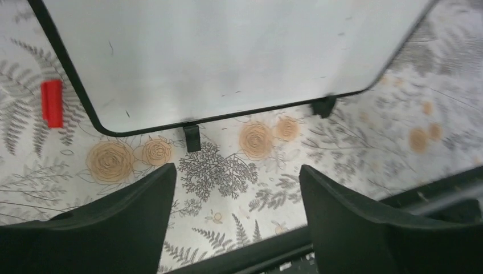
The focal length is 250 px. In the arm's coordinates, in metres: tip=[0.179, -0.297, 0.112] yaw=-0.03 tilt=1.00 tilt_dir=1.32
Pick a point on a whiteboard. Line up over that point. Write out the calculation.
Whiteboard: pixel (228, 51)
Spot straight below the gripper: (204, 166)
Offset right in the picture: about -0.002 m
Offset up in the picture: about 0.086 m
Picture right, in the arm's axes = (cos(yaw), sin(yaw)) = (cos(-0.03), sin(-0.03)) = (1.000, -0.030)
Picture up, in the arm's axes = (-sin(yaw), cos(yaw)) = (0.030, 1.000)
Move = offset right * picture right + offset up * picture up = -0.002 * (1.000, -0.030) + 0.086 * (0.030, 1.000) = (0.001, 0.086) m
New position = tip + move = (0.179, -0.297) + (0.001, 0.086) = (0.180, -0.211) m
Distance to move = sqrt(0.001^2 + 0.086^2) = 0.086 m
Lined up to begin with (within 0.02 m)? 0.086 >= 0.02, so no
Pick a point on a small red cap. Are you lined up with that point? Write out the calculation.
Small red cap: pixel (52, 103)
Spot straight below the gripper: (204, 166)
Offset right in the picture: about -0.133 m
Offset up in the picture: about 0.053 m
Picture right, in the arm's axes = (cos(yaw), sin(yaw)) = (cos(-0.03), sin(-0.03)) = (1.000, -0.030)
Picture up, in the arm's axes = (-sin(yaw), cos(yaw)) = (0.030, 1.000)
Move = offset right * picture right + offset up * picture up = -0.133 * (1.000, -0.030) + 0.053 * (0.030, 1.000) = (-0.131, 0.057) m
New position = tip + move = (0.179, -0.297) + (-0.131, 0.057) = (0.048, -0.240) m
Distance to move = sqrt((-0.131)^2 + 0.057^2) = 0.143 m
Lined up (within 0.02 m)? 0.143 >= 0.02, so no
